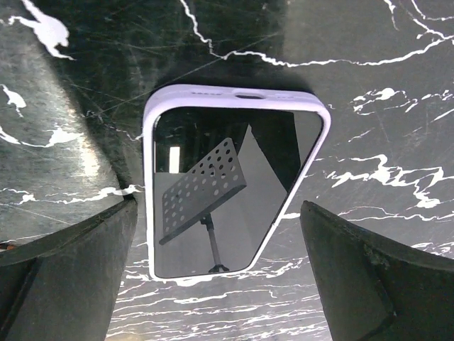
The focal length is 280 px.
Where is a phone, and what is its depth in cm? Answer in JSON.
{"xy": [230, 152], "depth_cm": 12.0}
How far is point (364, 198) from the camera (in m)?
0.19
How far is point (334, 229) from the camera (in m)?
0.11
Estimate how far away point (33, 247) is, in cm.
8.1
